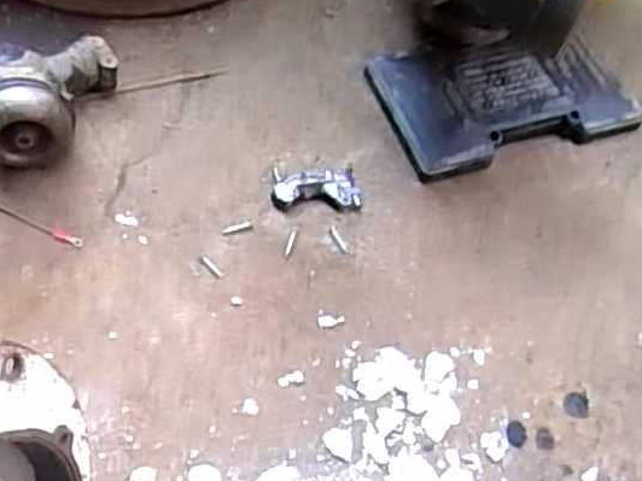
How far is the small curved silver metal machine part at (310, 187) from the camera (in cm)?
56.1
